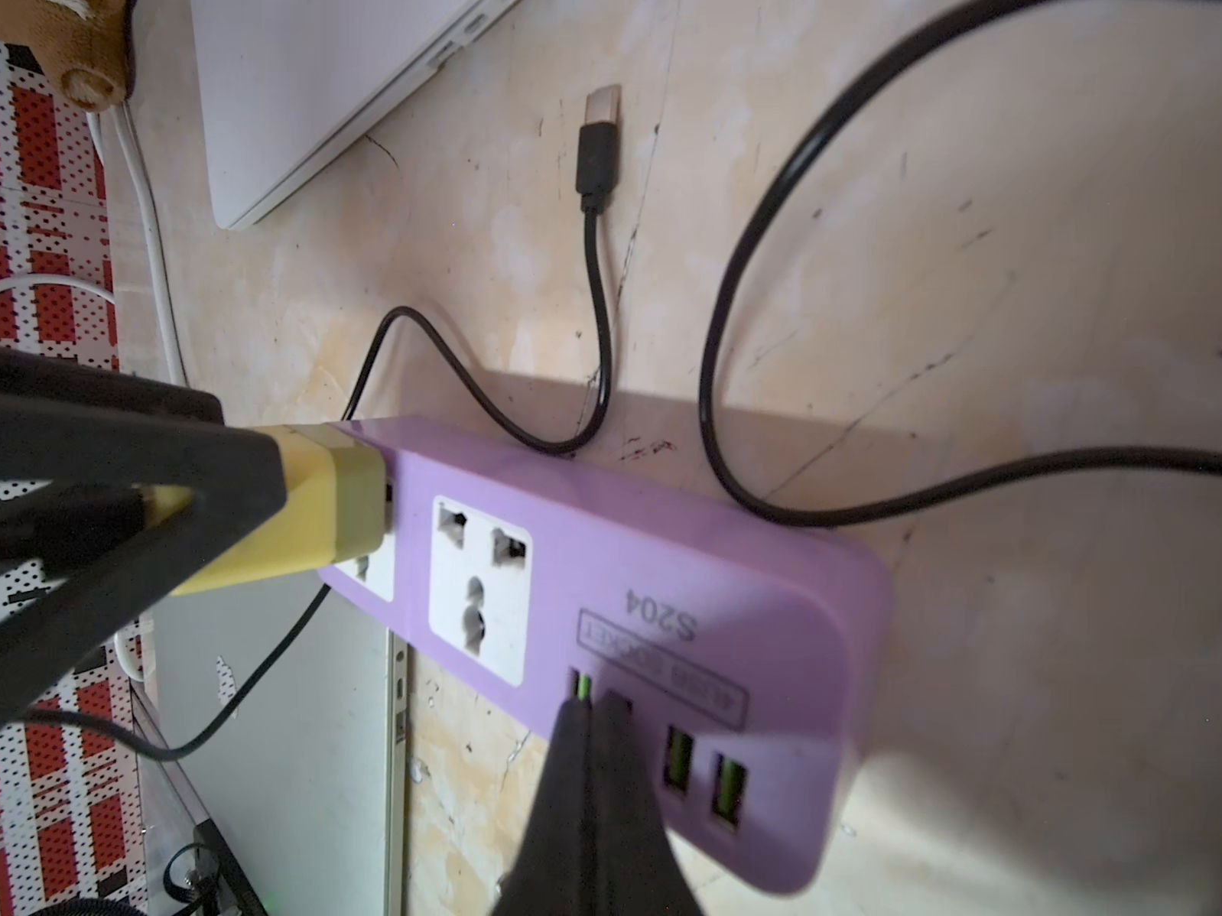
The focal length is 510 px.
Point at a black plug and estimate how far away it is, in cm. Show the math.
Location: (596, 181)
Opposite edges: (595, 214), (600, 88)
Apparent span = sqrt((600 - 595)^2 + (214 - 88)^2) = 126 px
True span: about 2.9 cm
Distance = focal length * true span / apparent span = 510 * 2.9 / 126 = 11.7 cm
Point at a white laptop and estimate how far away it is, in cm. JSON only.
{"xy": [305, 66], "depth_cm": 17.8}
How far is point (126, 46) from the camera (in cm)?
33.9
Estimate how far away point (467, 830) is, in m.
0.18
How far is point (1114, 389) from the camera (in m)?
0.07
